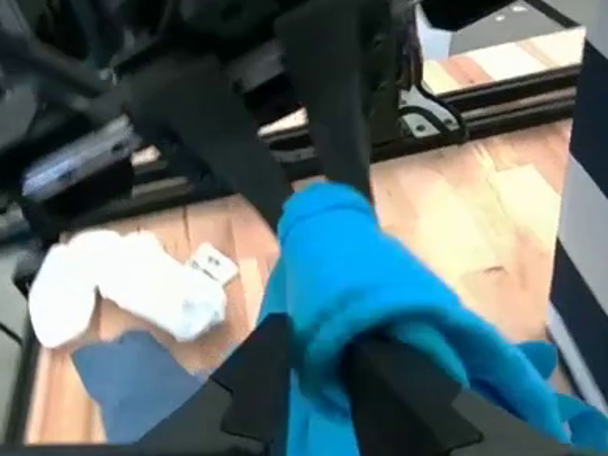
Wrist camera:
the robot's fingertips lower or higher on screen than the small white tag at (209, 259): Lower.
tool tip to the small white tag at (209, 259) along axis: 0.357 meters.
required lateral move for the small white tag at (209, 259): Left.
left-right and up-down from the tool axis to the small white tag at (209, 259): Left by 0.071 meters, down by 0.121 meters.
